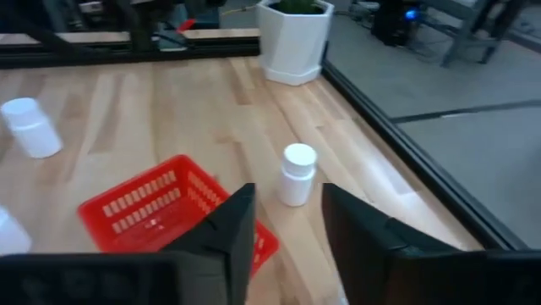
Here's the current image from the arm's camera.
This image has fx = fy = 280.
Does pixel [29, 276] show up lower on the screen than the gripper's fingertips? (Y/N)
Y
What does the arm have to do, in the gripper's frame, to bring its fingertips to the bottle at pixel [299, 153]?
0.9 in right, then 2.1 in down, then 7.4 in forward
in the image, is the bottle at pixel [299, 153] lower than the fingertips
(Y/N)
N
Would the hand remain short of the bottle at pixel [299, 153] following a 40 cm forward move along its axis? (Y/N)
N
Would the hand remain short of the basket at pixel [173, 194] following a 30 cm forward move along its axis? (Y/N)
N
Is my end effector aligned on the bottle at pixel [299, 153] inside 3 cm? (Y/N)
N
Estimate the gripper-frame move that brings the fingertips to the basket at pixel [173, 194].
4.7 in left, then 4.0 in down, then 7.1 in forward
